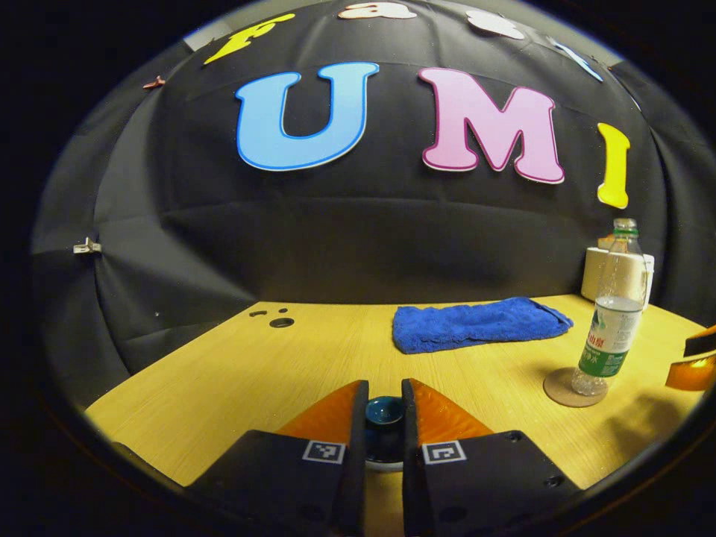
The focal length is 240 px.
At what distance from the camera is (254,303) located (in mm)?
600

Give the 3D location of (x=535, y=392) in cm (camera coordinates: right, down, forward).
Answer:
(20.4, 16.7, 18.5)

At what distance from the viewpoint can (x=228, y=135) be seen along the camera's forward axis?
0.407 meters

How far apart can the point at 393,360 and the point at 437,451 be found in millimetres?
277

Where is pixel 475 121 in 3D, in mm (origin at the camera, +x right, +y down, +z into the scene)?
(225, -339, 350)

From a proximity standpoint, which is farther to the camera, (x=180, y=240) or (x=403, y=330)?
(x=180, y=240)

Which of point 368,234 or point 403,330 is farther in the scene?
point 368,234

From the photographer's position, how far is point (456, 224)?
0.445 meters

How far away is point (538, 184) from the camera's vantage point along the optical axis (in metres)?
0.381

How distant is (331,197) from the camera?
453 mm

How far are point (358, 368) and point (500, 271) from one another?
15.55 inches

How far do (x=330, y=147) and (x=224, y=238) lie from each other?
1.114 feet

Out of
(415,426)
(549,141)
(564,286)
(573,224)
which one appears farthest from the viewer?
(564,286)

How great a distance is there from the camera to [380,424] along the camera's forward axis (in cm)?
9.2

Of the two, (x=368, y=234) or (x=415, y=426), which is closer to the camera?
(x=415, y=426)

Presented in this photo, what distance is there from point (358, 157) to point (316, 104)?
172 millimetres

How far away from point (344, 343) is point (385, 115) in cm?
48.9

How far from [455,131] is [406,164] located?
13.0cm

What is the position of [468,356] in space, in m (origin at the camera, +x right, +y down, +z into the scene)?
(0.160, 0.147, 0.303)

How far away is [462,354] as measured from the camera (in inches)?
12.22

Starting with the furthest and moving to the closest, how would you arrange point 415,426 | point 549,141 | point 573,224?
1. point 573,224
2. point 549,141
3. point 415,426

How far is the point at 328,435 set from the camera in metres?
0.077

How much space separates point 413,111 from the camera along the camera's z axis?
36.6 cm
